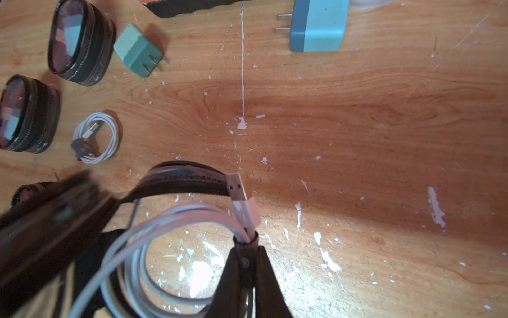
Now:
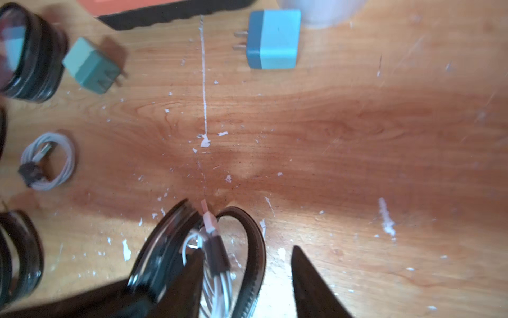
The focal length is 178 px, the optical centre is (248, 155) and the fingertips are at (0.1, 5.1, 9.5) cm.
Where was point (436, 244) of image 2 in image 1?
[494, 240]
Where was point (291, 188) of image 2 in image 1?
[330, 173]
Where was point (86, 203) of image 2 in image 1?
[127, 178]
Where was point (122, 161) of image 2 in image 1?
[162, 141]
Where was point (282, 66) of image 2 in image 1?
[326, 48]
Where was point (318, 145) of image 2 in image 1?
[361, 129]
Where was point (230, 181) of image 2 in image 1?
[266, 163]
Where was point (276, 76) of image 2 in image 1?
[318, 59]
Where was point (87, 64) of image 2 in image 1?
[135, 48]
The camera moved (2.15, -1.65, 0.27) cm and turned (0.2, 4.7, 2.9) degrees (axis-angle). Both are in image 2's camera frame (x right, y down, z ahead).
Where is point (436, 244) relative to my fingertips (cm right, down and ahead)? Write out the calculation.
Match in image 1: (494, 240)
Lens distortion: small
Corrected for the turn = (494, 240) rotated by (-0.2, -4.7, -2.9) degrees = (459, 221)
Disparity in x = 459 - 436 = 23 px
Pixels from centre = 459 - 248 = 211 px
Depth = (focal length * move right - pixels from centre * move ahead) / disparity = (178 * 2.15 - 211 * 0.27) / 23 = (382.7 - 56.97) / 23 = 325.73 / 23 = 14.2 cm
Right of the camera: about 15.0 cm
Down from the camera: about 6.7 cm
Offset = (right, down, depth) - fingertips = (15.0, 6.7, 14.2) - (0.1, 5.1, 9.5) = (14.9, 1.6, 4.7) cm
Between the fingers? no
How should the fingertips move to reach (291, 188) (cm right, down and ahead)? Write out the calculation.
Match in image 1: (330, 173)
Lens distortion: small
Corrected for the turn = (330, 173) rotated by (-0.2, -4.7, -2.9) degrees = (314, 169)
Disparity in x = 314 - 291 = 23 px
Pixels from centre = 314 - 248 = 66 px
Depth = (focal length * move right - pixels from centre * move ahead) / disparity = (178 * 2.15 - 66 * 0.27) / 23 = (382.7 - 17.82) / 23 = 364.88 / 23 = 15.9 cm
Right of the camera: about 3.9 cm
Down from the camera: about 2.8 cm
Offset = (right, down, depth) - fingertips = (3.9, 2.8, 15.9) - (0.1, 5.1, 9.5) = (3.8, -2.3, 6.4) cm
Between the fingers? no
